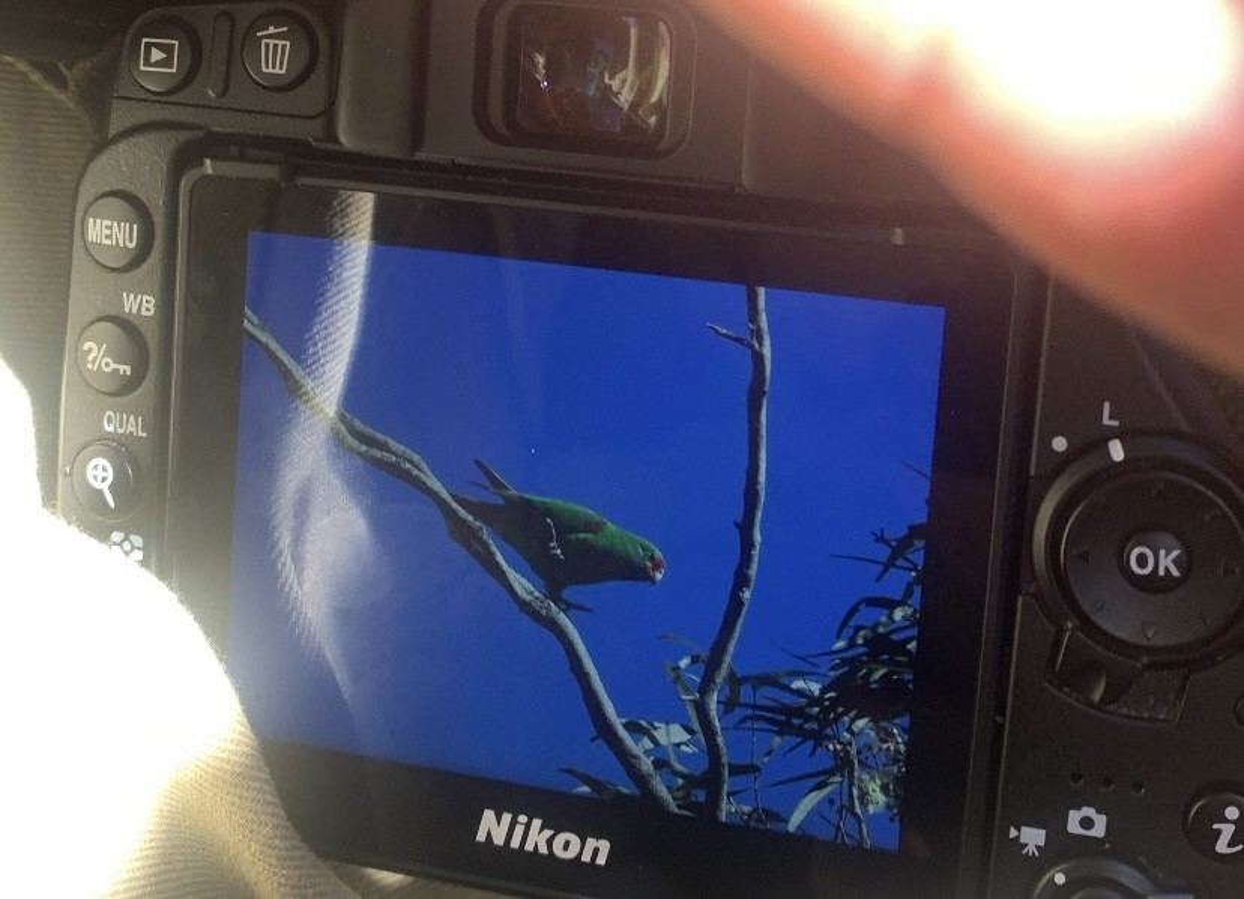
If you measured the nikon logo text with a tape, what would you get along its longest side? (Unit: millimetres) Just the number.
12
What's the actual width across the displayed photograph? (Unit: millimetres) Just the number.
62
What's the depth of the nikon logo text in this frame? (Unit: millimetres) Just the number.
171
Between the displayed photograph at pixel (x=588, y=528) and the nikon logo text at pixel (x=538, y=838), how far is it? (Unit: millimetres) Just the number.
29
